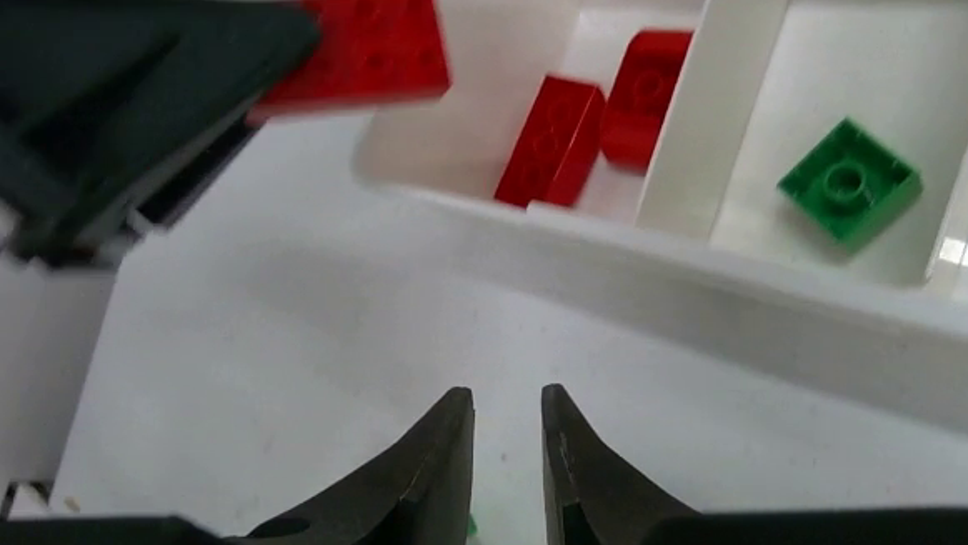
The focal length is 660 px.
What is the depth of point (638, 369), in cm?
27.9
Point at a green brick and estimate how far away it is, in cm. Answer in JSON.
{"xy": [853, 185], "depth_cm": 22.6}
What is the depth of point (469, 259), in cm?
34.6
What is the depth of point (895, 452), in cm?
22.0
